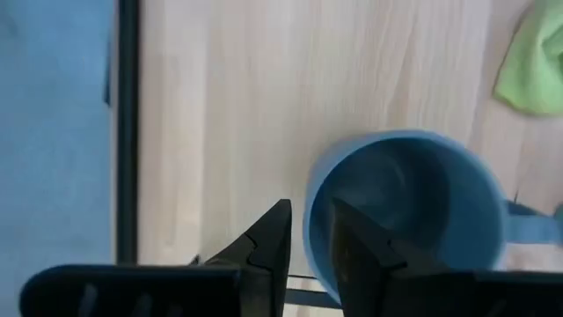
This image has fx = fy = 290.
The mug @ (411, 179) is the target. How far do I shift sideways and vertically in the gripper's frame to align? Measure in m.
Right 0.076 m, then down 0.021 m.
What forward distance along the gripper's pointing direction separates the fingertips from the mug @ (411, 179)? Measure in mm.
81 mm.
